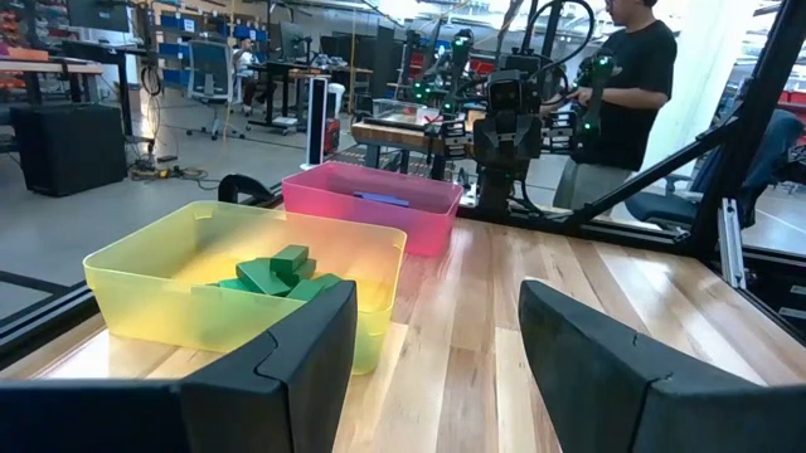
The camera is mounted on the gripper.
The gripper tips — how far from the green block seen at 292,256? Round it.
Around 35 cm.

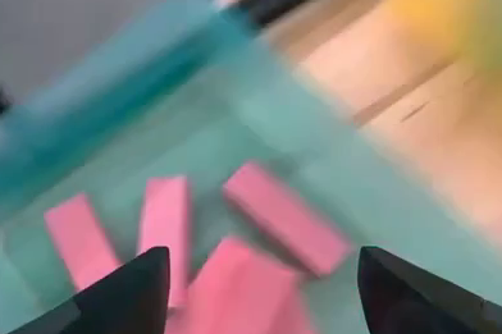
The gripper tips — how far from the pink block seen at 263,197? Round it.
Around 13 cm.

